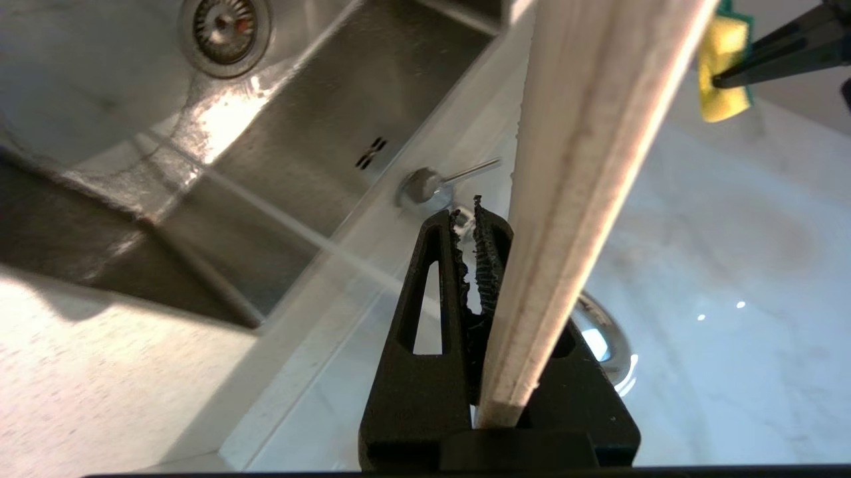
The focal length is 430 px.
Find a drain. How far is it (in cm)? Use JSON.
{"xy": [226, 25], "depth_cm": 49.0}
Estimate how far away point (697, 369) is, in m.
0.53
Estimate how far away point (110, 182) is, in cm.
47.4
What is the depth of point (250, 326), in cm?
48.2
